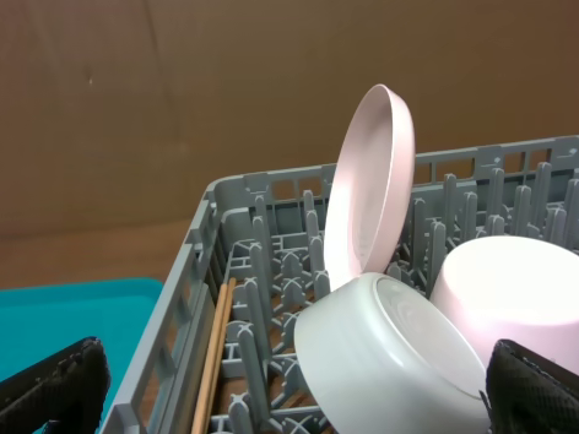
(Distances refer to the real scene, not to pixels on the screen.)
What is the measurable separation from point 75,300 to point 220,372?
22.7 centimetres

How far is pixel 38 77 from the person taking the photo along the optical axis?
1.770ft

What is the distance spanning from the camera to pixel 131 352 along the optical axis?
36.6 centimetres

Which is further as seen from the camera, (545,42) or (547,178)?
(545,42)

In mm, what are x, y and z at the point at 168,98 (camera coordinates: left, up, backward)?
(167, 164, -550)

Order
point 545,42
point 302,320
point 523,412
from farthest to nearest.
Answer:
point 545,42
point 302,320
point 523,412

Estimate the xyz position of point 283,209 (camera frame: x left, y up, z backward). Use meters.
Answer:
(0.006, 0.010, -0.492)

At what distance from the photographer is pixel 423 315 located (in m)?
0.225

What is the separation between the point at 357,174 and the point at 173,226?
332 millimetres

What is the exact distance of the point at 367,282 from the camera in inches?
8.62

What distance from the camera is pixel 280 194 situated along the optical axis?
49.7 cm

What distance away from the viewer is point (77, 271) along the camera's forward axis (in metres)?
0.522

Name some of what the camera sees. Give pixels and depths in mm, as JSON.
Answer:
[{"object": "chopstick", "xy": [209, 356], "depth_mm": 320}]

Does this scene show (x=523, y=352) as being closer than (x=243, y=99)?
Yes

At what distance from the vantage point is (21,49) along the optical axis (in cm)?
52.4

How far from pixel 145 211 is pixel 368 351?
52.3 centimetres

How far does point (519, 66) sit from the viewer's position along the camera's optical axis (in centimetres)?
52.5

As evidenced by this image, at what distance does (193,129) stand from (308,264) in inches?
10.47
